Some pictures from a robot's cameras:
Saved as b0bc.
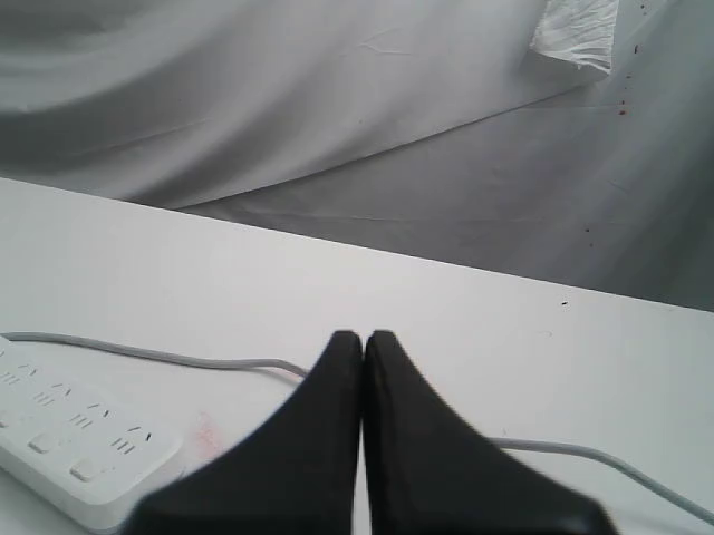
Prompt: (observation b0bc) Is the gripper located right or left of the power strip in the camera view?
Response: right

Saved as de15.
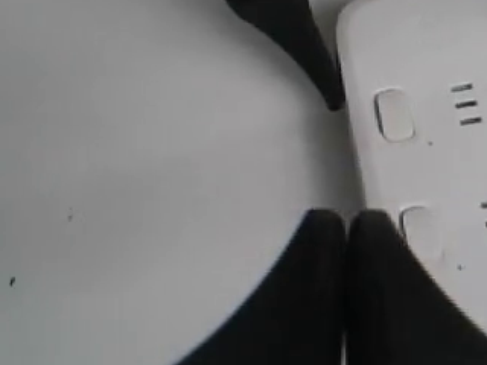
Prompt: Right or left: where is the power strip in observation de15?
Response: right

